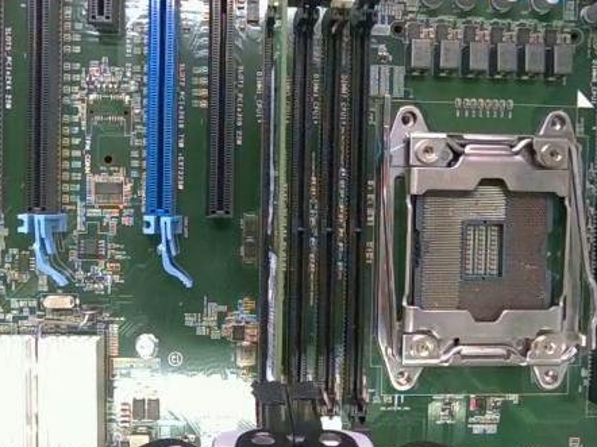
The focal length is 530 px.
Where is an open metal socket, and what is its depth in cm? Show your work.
Position in the image: (488, 247)
Opposite edges: (487, 134), (487, 365)
Size in the image = 365 - 134 = 231 px
True size: about 8.4 cm
Distance from the camera = focal length * true size / size in the image = 530 * 8.4 / 231 = 19.3 cm
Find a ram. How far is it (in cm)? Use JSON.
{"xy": [274, 187], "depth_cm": 19.0}
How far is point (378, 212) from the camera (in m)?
0.19
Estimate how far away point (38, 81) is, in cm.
18.5
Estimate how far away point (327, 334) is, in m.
0.19
